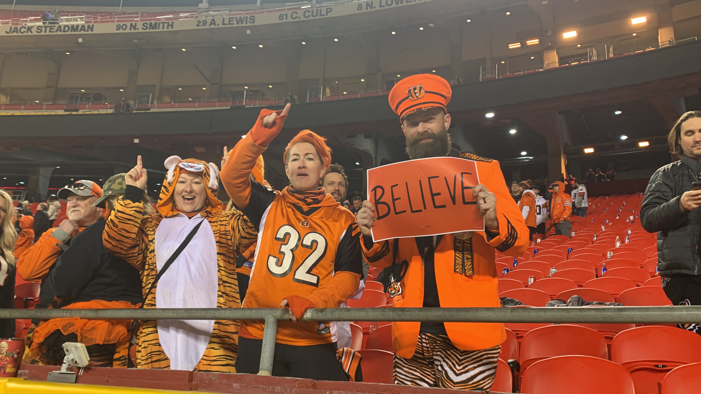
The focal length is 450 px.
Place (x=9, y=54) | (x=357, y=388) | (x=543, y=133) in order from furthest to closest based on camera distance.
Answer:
(x=9, y=54)
(x=543, y=133)
(x=357, y=388)

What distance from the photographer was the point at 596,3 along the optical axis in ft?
50.0

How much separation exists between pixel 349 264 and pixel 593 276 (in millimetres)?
3492

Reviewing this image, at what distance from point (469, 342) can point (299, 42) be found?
1808cm

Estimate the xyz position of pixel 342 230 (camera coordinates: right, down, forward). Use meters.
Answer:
(-0.04, 0.15, 2.10)

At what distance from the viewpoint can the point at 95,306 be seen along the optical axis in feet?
7.43

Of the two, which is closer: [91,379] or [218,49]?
[91,379]

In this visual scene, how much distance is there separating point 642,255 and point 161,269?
17.7 ft

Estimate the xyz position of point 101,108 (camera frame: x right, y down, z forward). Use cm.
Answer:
(-898, -319, 1617)

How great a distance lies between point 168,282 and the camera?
7.47 feet

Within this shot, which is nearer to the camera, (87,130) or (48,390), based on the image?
(48,390)

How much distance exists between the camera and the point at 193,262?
231 cm

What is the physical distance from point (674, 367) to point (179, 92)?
1958 cm

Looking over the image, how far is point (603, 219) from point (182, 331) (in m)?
10.8

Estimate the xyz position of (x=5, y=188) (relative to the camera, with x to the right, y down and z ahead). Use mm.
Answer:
(-14041, -352, 18234)

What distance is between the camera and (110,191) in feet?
8.59

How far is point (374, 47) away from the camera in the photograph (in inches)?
697

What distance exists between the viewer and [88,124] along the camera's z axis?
1455cm

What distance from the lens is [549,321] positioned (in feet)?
3.88

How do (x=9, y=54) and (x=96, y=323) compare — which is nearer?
(x=96, y=323)

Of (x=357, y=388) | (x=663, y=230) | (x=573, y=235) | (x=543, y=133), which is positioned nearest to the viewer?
(x=357, y=388)

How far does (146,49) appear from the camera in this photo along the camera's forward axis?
1894 centimetres

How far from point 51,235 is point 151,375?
1.38 m
